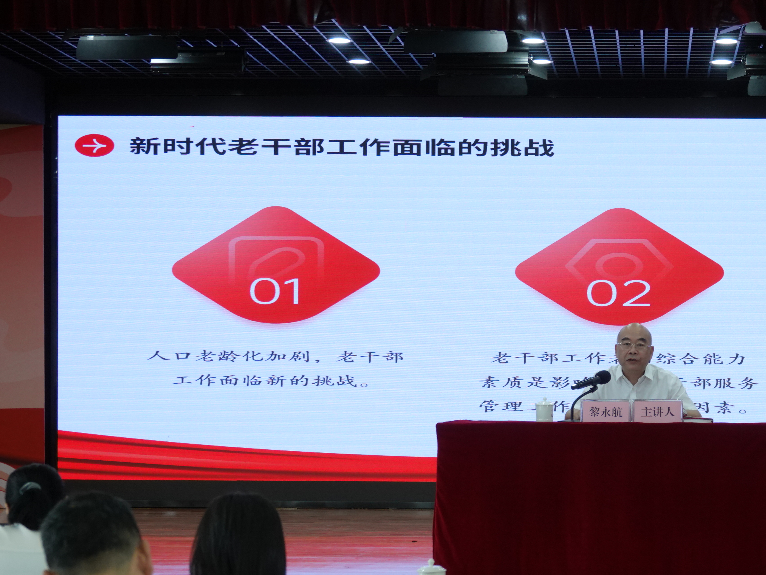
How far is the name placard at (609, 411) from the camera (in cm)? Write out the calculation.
Edge pixels: (581, 411), (631, 411)
Physical span ≈ 23.4 cm
Apparent span = 631 − 581 = 50 px
Focal length ≈ 2440 px
Depth = focal length × physical span / apparent span = 2440 × 23.4 / 50 = 1141.9 cm
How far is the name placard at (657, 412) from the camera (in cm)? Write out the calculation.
Edge pixels: (633, 411), (682, 411)
Physical span ≈ 23.0 cm
Apparent span = 682 − 633 = 49 px
Depth = focal length × physical span / apparent span = 2440 × 23.0 / 49 = 1145.3 cm
